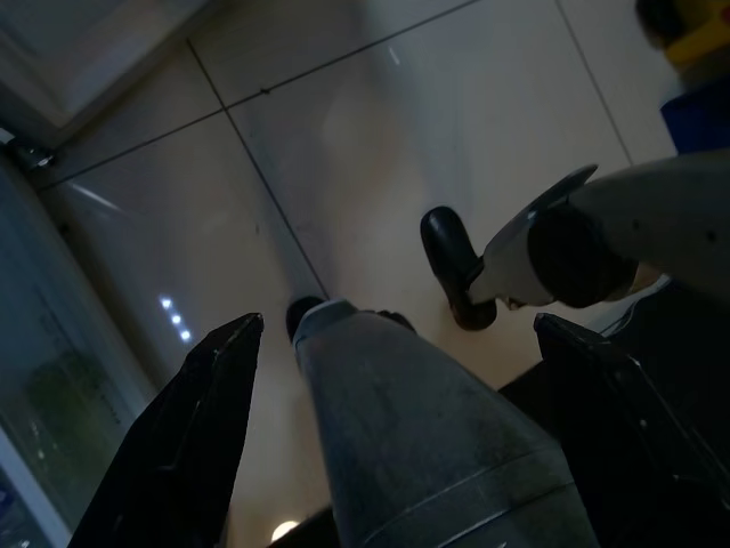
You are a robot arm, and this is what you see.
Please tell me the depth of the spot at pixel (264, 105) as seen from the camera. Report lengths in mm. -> 622
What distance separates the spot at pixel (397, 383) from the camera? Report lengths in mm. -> 155
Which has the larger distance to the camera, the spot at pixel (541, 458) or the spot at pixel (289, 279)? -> spot at pixel (289, 279)
